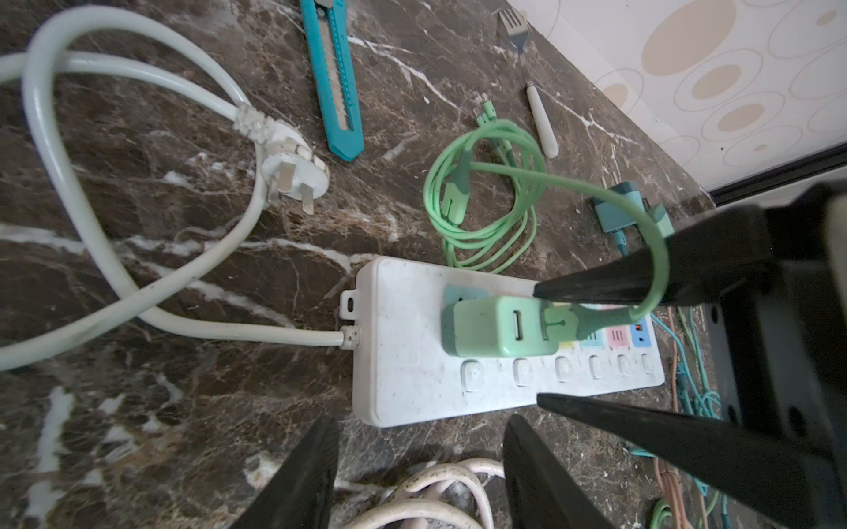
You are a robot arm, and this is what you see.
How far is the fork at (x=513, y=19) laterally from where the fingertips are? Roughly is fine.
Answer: 11 cm to the right.
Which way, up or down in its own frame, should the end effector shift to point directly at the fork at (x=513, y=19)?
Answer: Up.
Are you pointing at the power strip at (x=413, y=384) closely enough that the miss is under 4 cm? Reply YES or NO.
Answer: YES.
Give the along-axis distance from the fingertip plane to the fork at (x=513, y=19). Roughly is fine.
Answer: 36 cm.
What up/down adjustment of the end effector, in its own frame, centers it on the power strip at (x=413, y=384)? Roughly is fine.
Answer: 3 cm down.
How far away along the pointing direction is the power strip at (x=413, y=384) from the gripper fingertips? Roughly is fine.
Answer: 5 cm.
